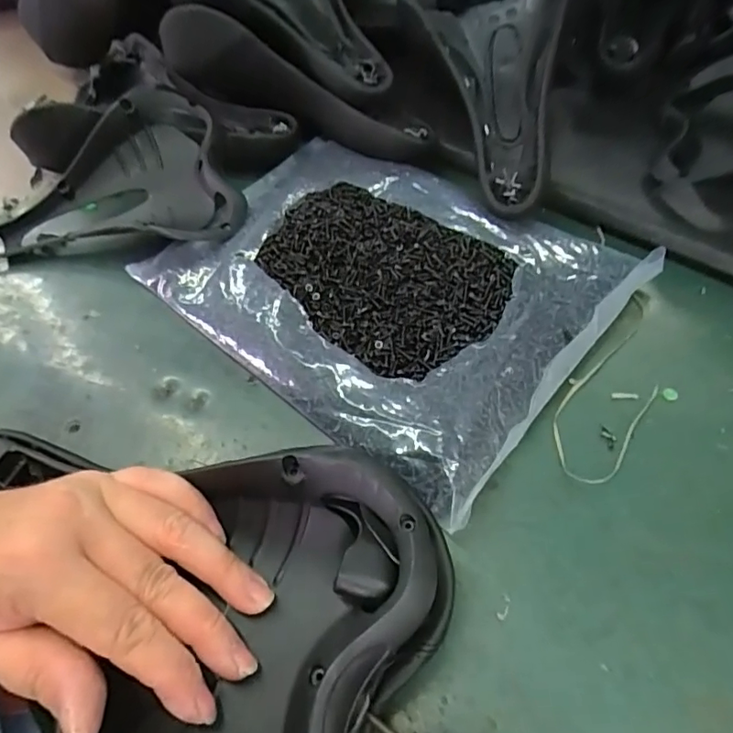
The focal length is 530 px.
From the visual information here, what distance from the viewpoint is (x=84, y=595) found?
0.179 m

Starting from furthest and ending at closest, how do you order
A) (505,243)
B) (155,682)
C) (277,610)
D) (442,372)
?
(505,243) > (442,372) > (277,610) > (155,682)

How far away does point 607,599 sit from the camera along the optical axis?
0.249 metres

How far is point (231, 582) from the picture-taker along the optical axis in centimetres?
21.3

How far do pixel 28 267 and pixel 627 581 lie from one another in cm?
47.4

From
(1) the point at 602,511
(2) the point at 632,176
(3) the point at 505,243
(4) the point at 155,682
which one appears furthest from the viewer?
(2) the point at 632,176

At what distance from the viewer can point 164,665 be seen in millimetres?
187

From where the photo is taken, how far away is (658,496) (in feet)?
0.901

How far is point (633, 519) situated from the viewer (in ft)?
0.882

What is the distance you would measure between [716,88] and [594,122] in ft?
0.299

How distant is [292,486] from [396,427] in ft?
0.296

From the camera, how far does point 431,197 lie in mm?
391

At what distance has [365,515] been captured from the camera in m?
0.226

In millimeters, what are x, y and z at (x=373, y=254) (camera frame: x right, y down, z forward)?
(5, -81, 382)

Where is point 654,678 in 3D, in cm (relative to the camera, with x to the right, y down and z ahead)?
(12.5, 13.6, 23.0)

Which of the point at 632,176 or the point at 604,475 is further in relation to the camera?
the point at 632,176

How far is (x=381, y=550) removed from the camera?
217mm

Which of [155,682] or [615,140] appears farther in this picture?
[615,140]

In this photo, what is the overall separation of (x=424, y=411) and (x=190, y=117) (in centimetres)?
33.4

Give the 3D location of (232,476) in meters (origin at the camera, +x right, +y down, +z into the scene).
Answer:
(-0.057, 0.047, 0.223)

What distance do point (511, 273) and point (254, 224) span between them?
198mm

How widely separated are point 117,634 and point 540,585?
18.5 cm

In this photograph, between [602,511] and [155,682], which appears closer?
[155,682]
